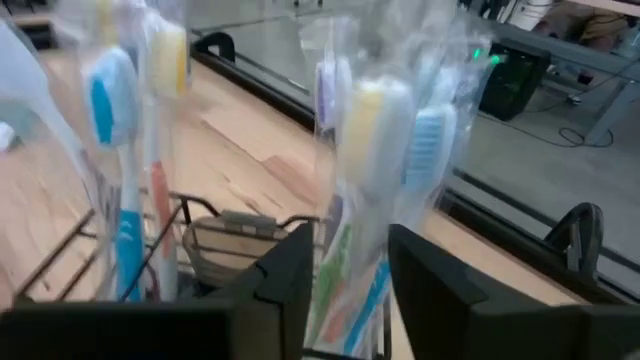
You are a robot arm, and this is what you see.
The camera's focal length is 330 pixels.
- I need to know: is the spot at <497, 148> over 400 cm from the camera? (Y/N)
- N
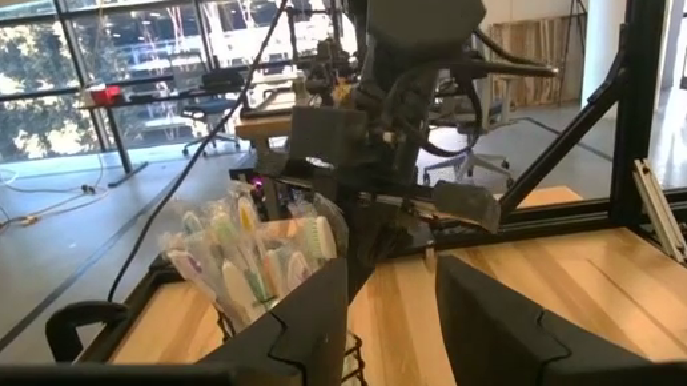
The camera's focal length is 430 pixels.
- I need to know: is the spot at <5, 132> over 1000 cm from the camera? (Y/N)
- N
